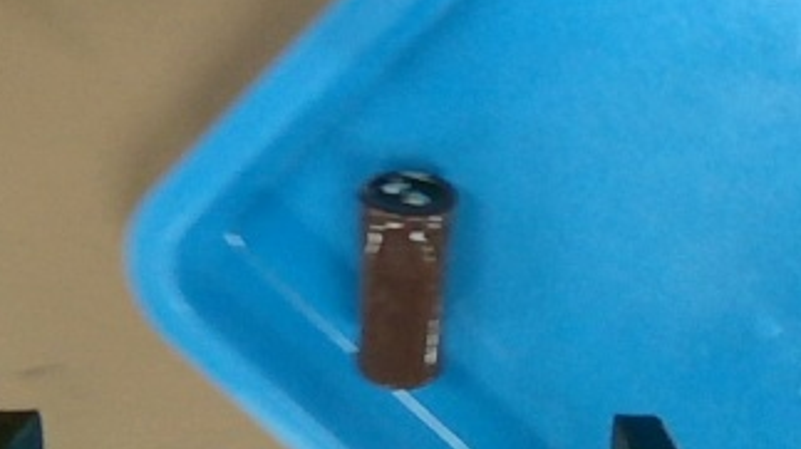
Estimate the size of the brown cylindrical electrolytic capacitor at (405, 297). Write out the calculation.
Real size ≈ 6.6 cm
Opposite edges: (404, 390), (408, 172)
Size in the image = √((408 − 404)² + (390 − 172)²) = 218 px
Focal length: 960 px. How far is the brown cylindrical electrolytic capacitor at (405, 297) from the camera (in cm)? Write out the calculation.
Distance from the camera = focal length × real size / size in the image = 960 × 6.6 / 218 = 29.1 cm
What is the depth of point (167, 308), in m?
0.29
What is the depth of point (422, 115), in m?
0.28
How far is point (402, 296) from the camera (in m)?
0.28
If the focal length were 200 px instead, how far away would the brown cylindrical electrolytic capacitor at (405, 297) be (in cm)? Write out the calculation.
Distance from the camera = focal length × real size / size in the image = 200 × 6.6 / 218 = 6.1 cm
